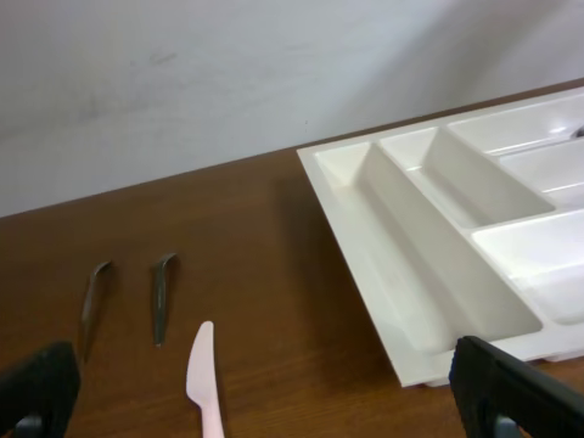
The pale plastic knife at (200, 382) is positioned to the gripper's left.
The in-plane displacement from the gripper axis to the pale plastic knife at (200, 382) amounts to 5 centimeters left and 16 centimeters down.
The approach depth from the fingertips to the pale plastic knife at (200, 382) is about 14 centimeters.
